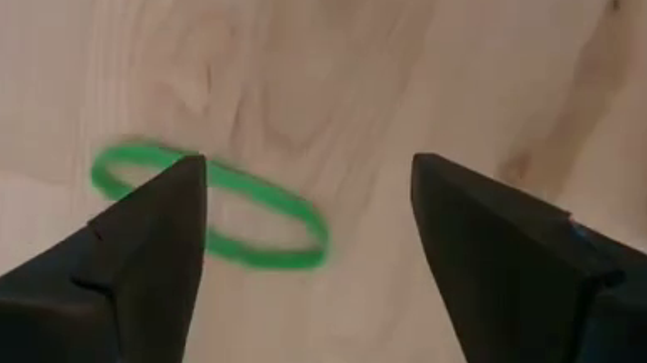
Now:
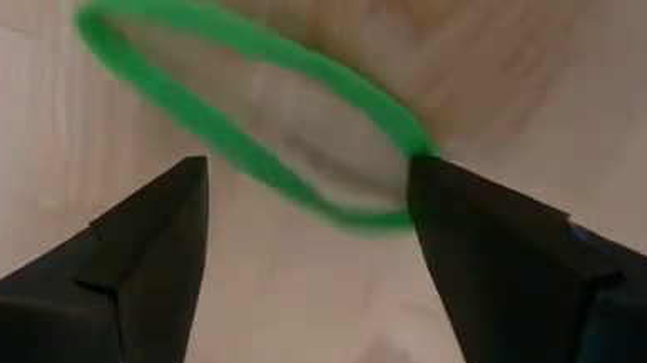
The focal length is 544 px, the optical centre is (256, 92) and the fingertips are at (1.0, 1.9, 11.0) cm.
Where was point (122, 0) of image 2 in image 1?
[120, 158]
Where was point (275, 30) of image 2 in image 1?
[213, 164]
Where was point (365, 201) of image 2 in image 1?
[283, 247]
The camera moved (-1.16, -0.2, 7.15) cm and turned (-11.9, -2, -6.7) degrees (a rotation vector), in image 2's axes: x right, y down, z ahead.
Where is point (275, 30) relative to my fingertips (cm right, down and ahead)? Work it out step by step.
Same point in image 1: (213, 164)
Lens distortion: small
Without the rotation = (213, 164) rotated by (11.9, 2, 6.7) degrees = (231, 46)
Disparity in x = 231 - 275 = -44 px
Pixels from centre = 231 - 256 = -25 px
Depth = (focal length * move right - pixels from centre * move ahead) / disparity = (544 * (-1.16) - (-25) * 7.15) / (-44) = (-631.04 - (-178.75)) / (-44) = -452.29 / (-44) = 10.3 cm
Right of the camera = (x - centre x) * depth / focal length = (275 - 256) * 10.3 / 544 = 0.4 cm
Down from the camera = (y - centre y) * depth / focal length = (30 - 92) * 10.3 / 544 = -1.2 cm
Offset = (right, down, depth) - fingertips = (0.4, -1.2, 10.3) - (1.0, 1.9, 11.0) = (-0.6, -3.1, -0.7) cm
Would closing now pinch that exact spot? no
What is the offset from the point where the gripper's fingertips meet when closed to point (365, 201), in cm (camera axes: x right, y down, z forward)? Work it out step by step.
Same point in image 1: (283, 247)
Lens distortion: small
Without the rotation = (283, 247) rotated by (11.9, 2, 6.7) degrees = (290, 134)
Disparity in x = 290 - 365 = -75 px
Pixels from centre = 290 - 256 = 34 px
Depth = (focal length * move right - pixels from centre * move ahead) / disparity = (544 * (-1.16) - 34 * 7.15) / (-75) = (-631.04 - 243.1) / (-75) = -874.14 / (-75) = 11.7 cm
Right of the camera = (x - centre x) * depth / focal length = (365 - 256) * 11.7 / 544 = 2.3 cm
Down from the camera = (y - centre y) * depth / focal length = (201 - 92) * 11.7 / 544 = 2.3 cm
Offset = (right, down, depth) - fingertips = (2.3, 2.3, 11.7) - (1.0, 1.9, 11.0) = (1.3, 0.4, 0.7) cm
Would closing now pinch that exact spot? maybe
